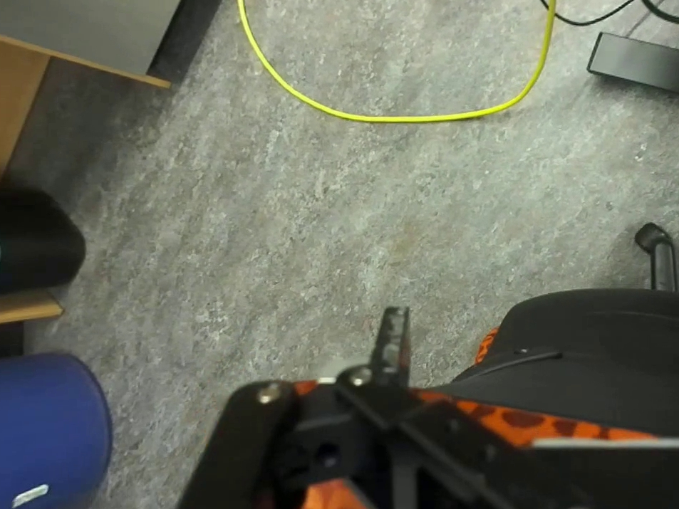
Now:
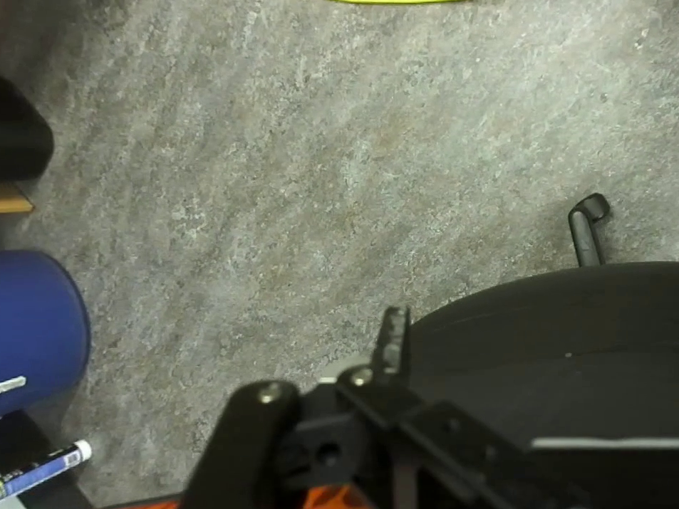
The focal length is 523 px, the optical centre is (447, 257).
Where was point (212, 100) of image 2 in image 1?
[236, 209]
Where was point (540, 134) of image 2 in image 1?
[550, 241]
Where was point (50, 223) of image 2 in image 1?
[78, 326]
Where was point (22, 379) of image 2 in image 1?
[44, 487]
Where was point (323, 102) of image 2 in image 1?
[341, 211]
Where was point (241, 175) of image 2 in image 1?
[263, 280]
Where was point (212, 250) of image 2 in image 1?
[234, 352]
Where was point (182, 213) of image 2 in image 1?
[205, 316]
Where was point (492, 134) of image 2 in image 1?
[504, 241]
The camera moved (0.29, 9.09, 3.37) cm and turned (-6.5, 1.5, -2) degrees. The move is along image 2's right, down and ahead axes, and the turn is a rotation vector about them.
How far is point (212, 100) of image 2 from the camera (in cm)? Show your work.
Match in image 1: (236, 209)
Lens distortion: small
With the camera's turn undone = (236, 209) rotated by (6.5, -1.5, 2) degrees = (219, 140)
Parallax in y = 140 - 100 = 40 px
Pixels from centre = 140 - 257 = -117 px
Depth = (focal length * move down - pixels from centre * move ahead) / parallax = (523 * 9.09 - (-117) * 3.37) / 40 = (4754.07 - (-394.29)) / 40 = 5148.36 / 40 = 128.7 cm
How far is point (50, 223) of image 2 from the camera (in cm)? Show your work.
Match in image 1: (78, 326)
Lens distortion: small
With the camera's turn undone = (78, 326) rotated by (6.5, -1.5, 2) degrees = (59, 254)
Parallax in y = 254 - 223 = 31 px
Pixels from centre = 254 - 257 = -3 px
Depth = (focal length * move down - pixels from centre * move ahead) / parallax = (523 * 9.09 - (-3) * 3.37) / 31 = (4754.07 - (-10.11)) / 31 = 4764.18 / 31 = 153.7 cm
